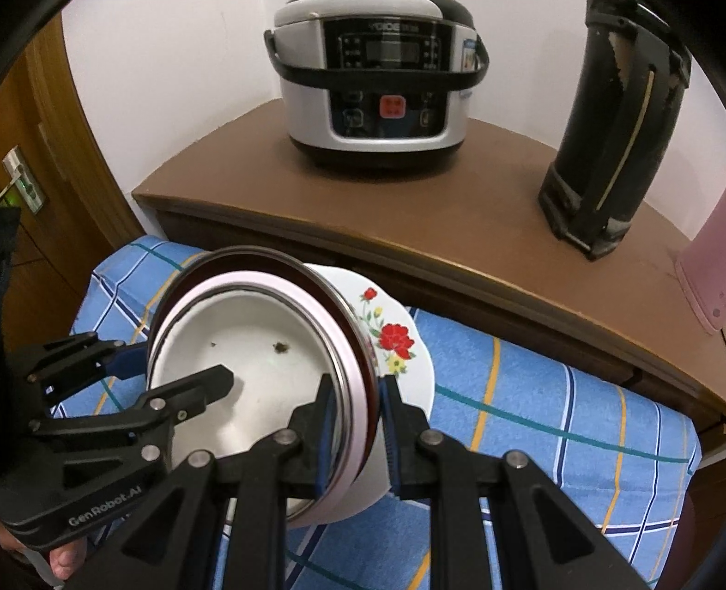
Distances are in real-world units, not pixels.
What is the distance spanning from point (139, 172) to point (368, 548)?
1.791ft

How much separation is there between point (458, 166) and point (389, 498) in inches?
13.30

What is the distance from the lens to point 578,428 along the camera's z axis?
165 mm

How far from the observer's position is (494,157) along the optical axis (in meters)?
0.33

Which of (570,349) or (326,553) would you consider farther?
(570,349)

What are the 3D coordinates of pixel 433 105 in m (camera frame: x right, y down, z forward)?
(0.064, -0.171, 0.207)

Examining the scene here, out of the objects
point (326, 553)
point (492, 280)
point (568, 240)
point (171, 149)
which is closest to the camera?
point (326, 553)

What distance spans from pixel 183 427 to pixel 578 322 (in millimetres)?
286

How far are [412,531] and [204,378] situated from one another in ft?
0.52

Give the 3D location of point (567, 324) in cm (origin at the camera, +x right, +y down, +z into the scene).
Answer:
(17.2, 2.2, 19.1)

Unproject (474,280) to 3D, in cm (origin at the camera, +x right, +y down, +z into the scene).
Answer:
(8.6, -1.2, 20.7)

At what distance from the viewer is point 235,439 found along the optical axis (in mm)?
132

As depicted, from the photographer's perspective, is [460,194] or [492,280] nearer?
[492,280]

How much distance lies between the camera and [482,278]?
0.20m

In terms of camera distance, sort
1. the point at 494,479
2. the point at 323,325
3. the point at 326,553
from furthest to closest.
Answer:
the point at 326,553 → the point at 323,325 → the point at 494,479

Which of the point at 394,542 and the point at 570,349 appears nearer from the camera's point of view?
the point at 394,542

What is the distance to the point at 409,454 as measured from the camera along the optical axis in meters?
0.07

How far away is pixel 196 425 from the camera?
0.401 feet

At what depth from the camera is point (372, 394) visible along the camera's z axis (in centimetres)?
9.9

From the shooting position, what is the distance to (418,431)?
0.274 feet

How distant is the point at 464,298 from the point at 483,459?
0.18m

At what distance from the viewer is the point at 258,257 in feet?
0.38

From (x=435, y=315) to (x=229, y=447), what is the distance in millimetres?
187
